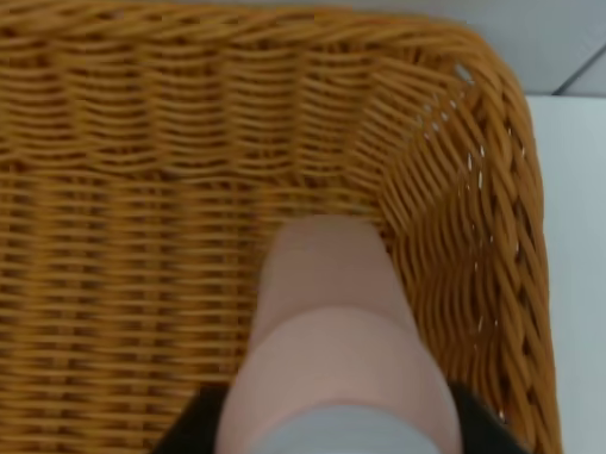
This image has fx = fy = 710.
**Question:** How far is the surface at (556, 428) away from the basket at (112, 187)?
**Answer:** Around 15.7 cm, point to point.

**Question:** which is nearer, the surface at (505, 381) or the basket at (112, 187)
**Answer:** The surface at (505, 381) is closer to the camera.

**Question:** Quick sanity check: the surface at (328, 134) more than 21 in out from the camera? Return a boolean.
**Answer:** false

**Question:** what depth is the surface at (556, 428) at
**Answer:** I'd say 18.3 cm.

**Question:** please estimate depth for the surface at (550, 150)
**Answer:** Its depth is about 28.0 cm.

